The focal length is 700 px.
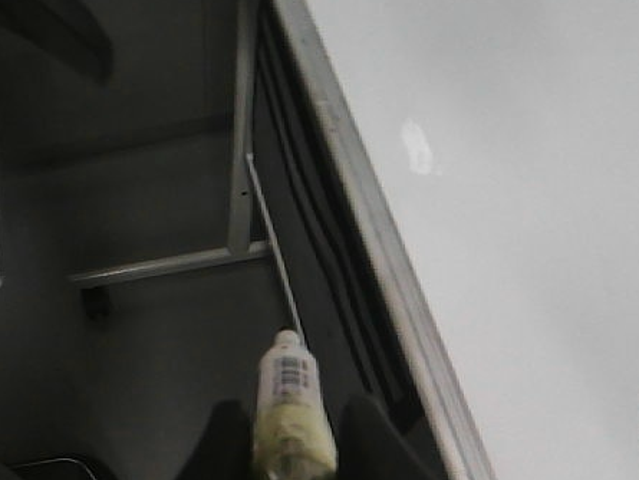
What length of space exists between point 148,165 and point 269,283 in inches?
13.18

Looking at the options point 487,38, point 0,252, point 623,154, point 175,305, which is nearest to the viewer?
point 623,154

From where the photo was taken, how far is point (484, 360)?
13.07 inches

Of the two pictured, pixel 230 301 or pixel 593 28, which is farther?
pixel 230 301

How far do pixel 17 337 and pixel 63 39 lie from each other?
3.484 feet

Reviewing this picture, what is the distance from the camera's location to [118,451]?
108.7 cm

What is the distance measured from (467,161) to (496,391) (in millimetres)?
118

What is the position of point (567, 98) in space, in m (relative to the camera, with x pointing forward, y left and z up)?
(0.349, -0.120, 0.068)

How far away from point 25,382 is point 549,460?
1.004 meters

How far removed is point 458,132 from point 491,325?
0.105 metres

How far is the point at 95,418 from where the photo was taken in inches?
43.61

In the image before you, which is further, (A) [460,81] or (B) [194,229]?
(B) [194,229]

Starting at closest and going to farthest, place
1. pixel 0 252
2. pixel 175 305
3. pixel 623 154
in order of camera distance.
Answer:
pixel 623 154 → pixel 0 252 → pixel 175 305

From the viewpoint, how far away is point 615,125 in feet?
1.091

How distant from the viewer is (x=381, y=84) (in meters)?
0.407

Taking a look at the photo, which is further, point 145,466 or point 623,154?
point 145,466

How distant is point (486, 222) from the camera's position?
1.157 ft

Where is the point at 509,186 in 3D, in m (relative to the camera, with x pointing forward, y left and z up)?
(0.352, -0.093, 0.026)

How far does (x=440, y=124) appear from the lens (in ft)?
1.253

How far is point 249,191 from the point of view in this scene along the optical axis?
3.345ft

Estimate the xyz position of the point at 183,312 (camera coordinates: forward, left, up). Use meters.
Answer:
(1.202, 0.236, -0.125)

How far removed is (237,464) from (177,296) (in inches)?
45.27

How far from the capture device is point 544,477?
1.003 ft
